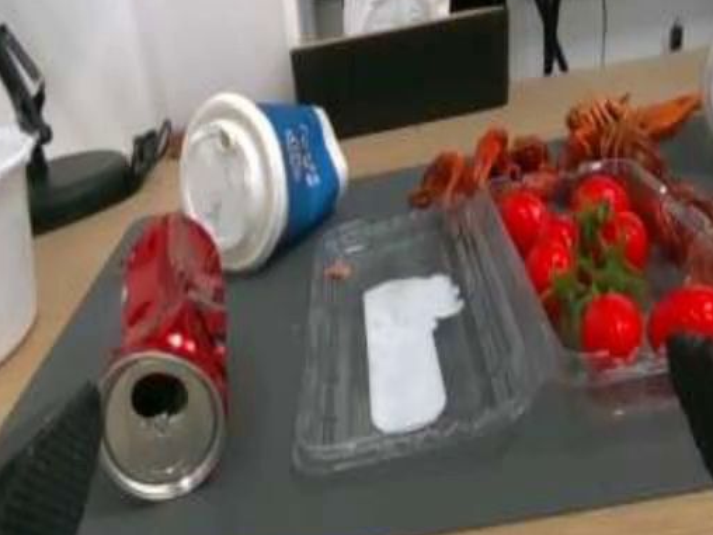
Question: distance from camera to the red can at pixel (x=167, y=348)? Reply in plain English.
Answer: Around 0.272 metres.

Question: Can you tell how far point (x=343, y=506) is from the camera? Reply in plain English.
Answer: I'd say 0.273 metres.

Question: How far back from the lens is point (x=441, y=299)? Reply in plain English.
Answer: That's 0.382 metres.

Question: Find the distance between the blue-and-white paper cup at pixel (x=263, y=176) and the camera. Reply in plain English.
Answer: It's 0.443 metres away.

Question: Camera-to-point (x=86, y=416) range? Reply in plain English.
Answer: It's roughly 0.113 metres from the lens.

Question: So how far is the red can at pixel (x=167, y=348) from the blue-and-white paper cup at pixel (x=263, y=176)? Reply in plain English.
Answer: Approximately 0.185 metres.

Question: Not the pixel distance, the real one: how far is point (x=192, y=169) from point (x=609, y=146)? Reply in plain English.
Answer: Best guess: 0.281 metres.

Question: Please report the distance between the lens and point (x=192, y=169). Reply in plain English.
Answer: Point (x=192, y=169) sits about 0.464 metres away.

